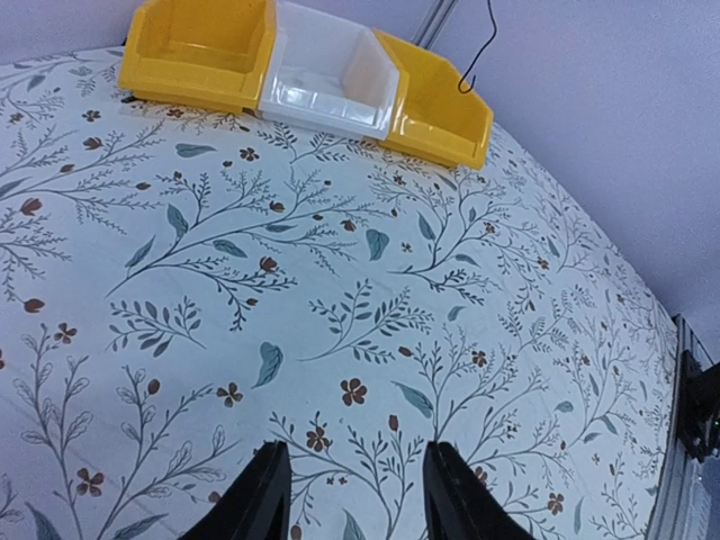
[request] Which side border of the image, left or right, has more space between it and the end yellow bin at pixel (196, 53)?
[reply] right
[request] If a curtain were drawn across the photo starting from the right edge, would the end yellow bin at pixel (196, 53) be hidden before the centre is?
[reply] no
